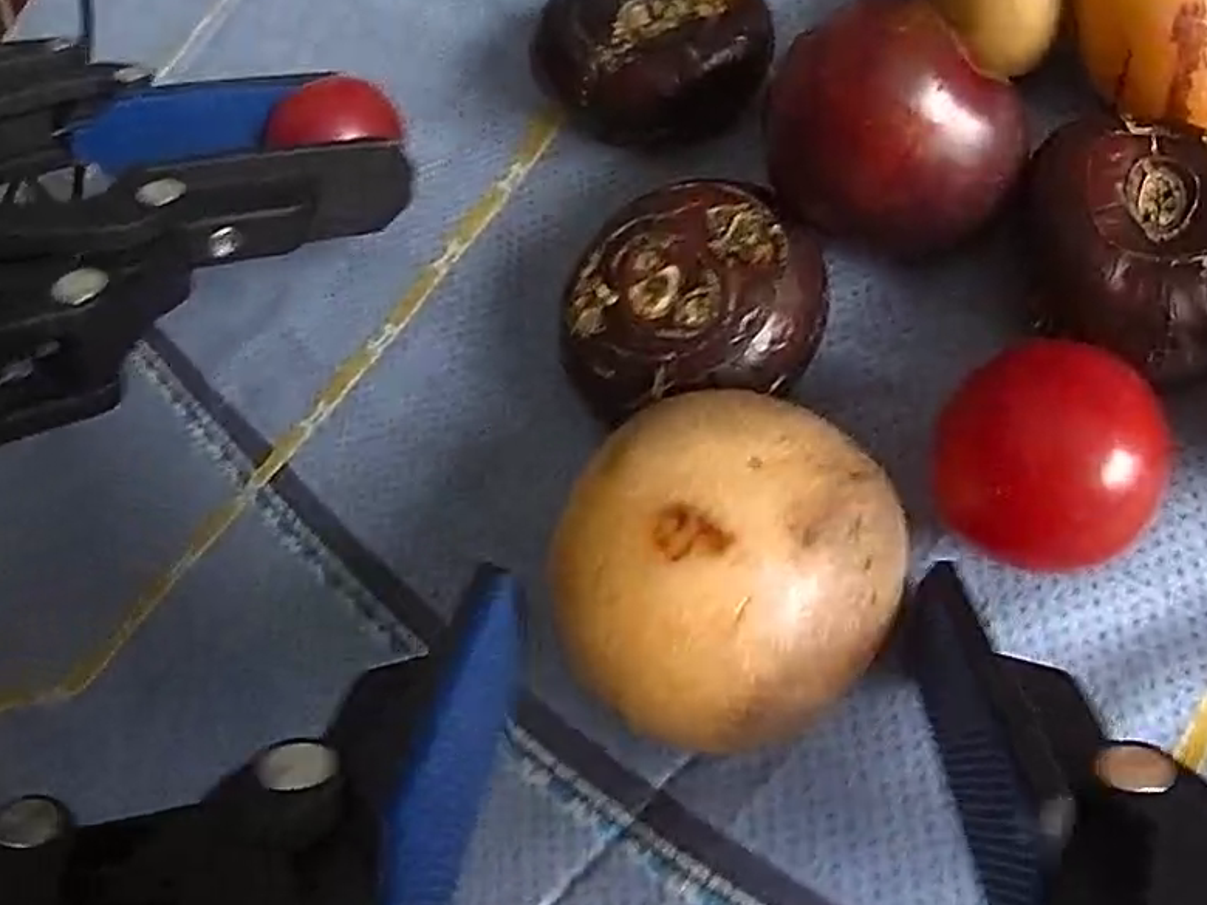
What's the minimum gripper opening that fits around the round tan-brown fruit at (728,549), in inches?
Side to side, the width of the round tan-brown fruit at (728,549) is about 1.6 inches.
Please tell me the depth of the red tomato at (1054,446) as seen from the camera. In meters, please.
Looking through the camera, the red tomato at (1054,446) is about 0.108 meters away.
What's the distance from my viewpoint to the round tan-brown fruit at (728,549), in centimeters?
The round tan-brown fruit at (728,549) lies at roughly 10.3 centimeters from the camera.
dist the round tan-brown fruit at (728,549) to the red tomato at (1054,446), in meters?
Going straight from the round tan-brown fruit at (728,549) to the red tomato at (1054,446) covers 0.040 meters.
